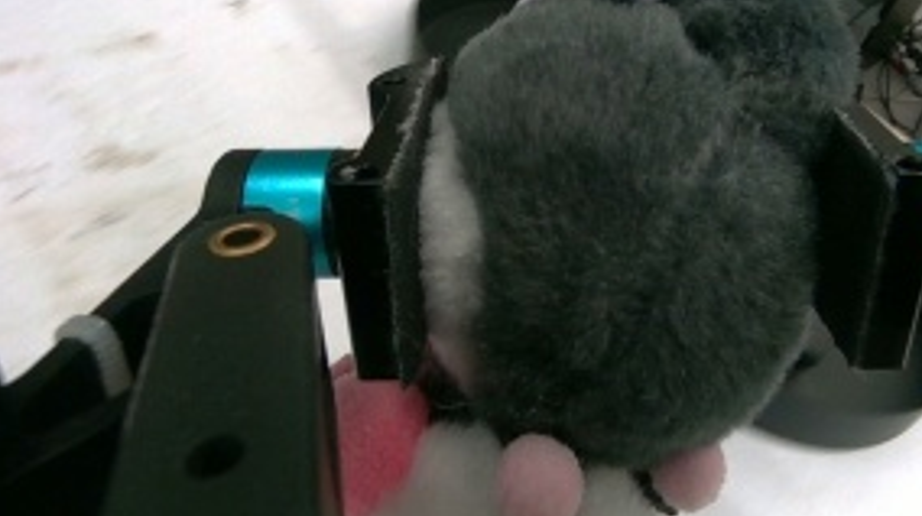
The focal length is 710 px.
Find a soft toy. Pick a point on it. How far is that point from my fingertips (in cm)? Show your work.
Where the fingertips would meet: at (606, 206), depth ≈ 11.2 cm
Soft toy: at (631, 115), depth ≈ 8.8 cm
Forward = object depth − fingertip depth = 8.8 − 11.2 = -2.4 cm
Right of the fingertips ≈ 0.1 cm
Down from the fingertips ≈ -1.3 cm
Distance = √(forward² + right² + down²) = √((-2.4)² + 0.1² + (-1.3)²) = 2.7 cm
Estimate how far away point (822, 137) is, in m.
0.10
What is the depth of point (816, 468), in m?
0.24
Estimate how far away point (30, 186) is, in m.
0.25
